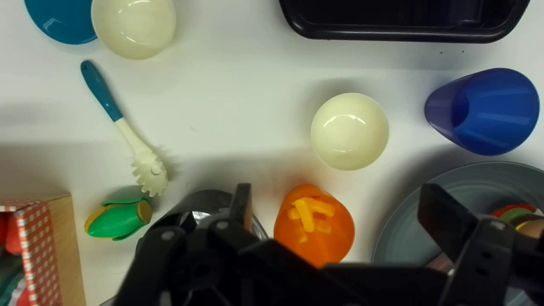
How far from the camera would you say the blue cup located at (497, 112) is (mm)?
284
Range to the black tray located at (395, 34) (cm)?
30
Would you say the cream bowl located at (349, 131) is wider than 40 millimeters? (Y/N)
Y
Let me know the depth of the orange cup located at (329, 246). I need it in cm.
30
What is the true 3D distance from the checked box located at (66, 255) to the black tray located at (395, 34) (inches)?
17
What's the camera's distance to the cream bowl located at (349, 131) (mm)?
342
